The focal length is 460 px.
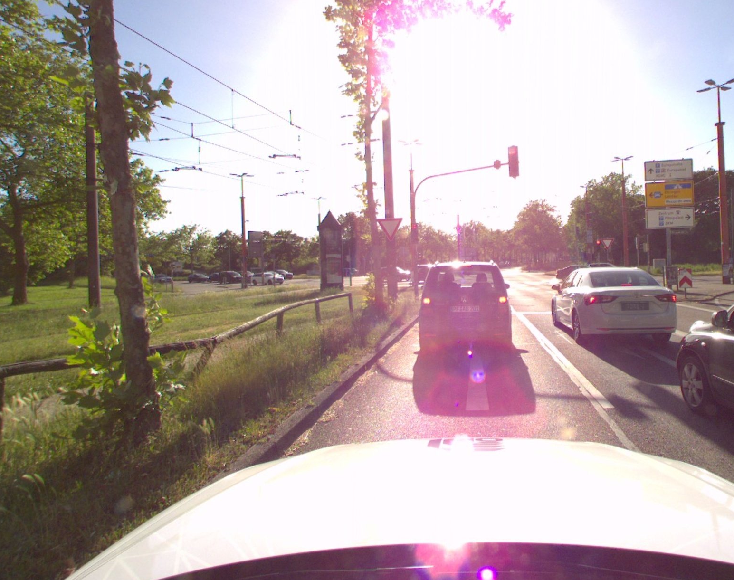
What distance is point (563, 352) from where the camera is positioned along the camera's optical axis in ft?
24.5

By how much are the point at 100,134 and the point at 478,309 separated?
5.78 meters

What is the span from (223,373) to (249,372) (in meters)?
0.31

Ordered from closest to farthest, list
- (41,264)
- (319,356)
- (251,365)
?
(251,365) < (319,356) < (41,264)

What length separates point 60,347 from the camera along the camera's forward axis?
33.4ft

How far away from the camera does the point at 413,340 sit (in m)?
9.72

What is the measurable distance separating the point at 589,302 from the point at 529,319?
4378 mm

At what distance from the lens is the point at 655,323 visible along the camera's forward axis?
7274 millimetres

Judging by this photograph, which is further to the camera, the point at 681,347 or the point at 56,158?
the point at 56,158

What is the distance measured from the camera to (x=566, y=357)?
7.08 m

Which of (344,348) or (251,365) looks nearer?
(251,365)

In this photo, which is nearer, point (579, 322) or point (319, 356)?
point (319, 356)

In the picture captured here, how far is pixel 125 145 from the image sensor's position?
4064mm

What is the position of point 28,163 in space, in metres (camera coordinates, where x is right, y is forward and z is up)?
(-16.84, 27.26, 6.50)

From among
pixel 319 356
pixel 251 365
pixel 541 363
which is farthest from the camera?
pixel 319 356

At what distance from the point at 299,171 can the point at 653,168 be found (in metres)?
17.0

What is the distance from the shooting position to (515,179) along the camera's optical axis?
16.3 meters

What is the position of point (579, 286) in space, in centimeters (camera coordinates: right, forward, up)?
(420, 848, 5)

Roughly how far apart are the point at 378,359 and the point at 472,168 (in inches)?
452

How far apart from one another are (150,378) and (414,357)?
453 cm

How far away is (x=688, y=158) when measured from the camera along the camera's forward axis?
18922 millimetres

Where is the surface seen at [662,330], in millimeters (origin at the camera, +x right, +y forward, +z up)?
(5160, 7254, -727)

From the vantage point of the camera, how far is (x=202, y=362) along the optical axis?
514cm
